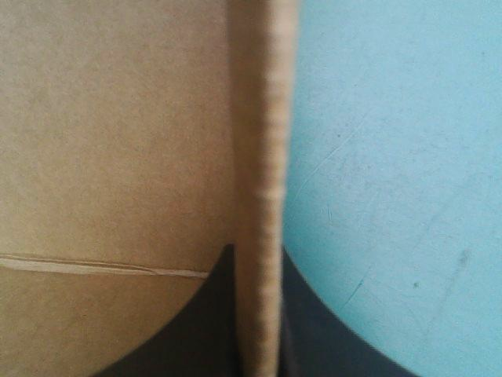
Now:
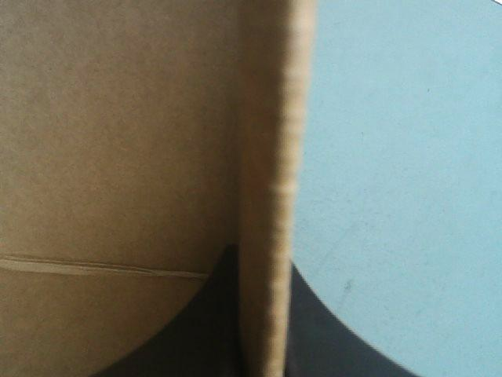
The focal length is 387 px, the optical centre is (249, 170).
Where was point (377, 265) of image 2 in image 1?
[494, 224]
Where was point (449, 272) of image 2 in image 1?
out of view
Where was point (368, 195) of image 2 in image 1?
[480, 131]
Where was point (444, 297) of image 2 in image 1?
out of view
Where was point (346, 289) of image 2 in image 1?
[449, 255]
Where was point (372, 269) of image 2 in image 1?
[486, 230]
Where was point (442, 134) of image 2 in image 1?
out of view
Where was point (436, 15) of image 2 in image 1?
out of view
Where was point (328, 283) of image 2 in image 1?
[424, 248]
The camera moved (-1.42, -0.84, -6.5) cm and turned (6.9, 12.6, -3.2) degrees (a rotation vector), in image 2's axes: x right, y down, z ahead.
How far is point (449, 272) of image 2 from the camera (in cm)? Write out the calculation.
Match in image 1: out of view, so can't triangulate
Depth ≈ 36.3 cm
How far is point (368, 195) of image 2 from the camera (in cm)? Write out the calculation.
Match in image 1: (480, 131)
Lens distortion: small
Without the rotation = (480, 131) rotated by (-6.9, -12.6, 3.2) degrees = (376, 189)
Parallax in x = 376 − 368 = 8 px, too small to triangulate
Depth ≈ 36.9 cm
